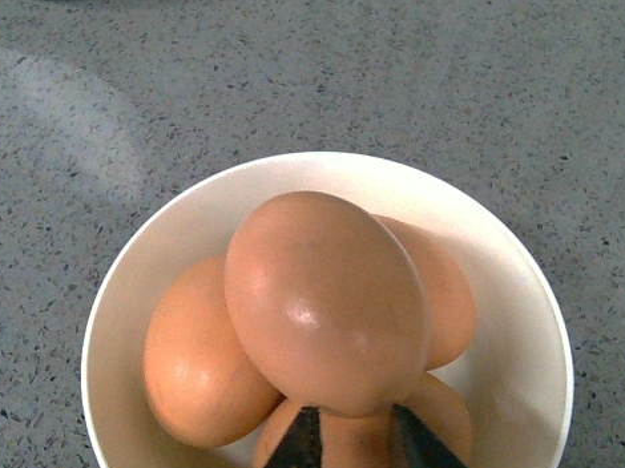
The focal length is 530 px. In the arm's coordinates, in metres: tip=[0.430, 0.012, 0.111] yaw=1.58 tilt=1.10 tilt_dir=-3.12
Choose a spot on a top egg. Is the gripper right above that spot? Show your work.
Top egg: pixel (323, 290)
Spot straight below the gripper: (342, 422)
Error right in the image ~ -0.004 m
Error up in the image ~ 0.021 m
Image right, in the arm's axes = (cos(yaw), sin(yaw)) = (cos(1.58), sin(1.58)) = (-0.009, 1.000)
Image up, in the arm's axes = (-sin(yaw), cos(yaw)) = (-1.000, -0.009)
Move = error right * image right + error up * image up = -0.004 * (-0.009, 1.000) + 0.021 * (-1.000, -0.009) = (-0.021, -0.004) m
Goal = tip + move = (0.430, 0.012) + (-0.021, -0.004) = (0.409, 0.008) m
Distance to move = sqrt((-0.021)**2 + (-0.004)**2) = 0.021 m
Lined up (within 0.02 m)? 0.021 >= 0.02, so no
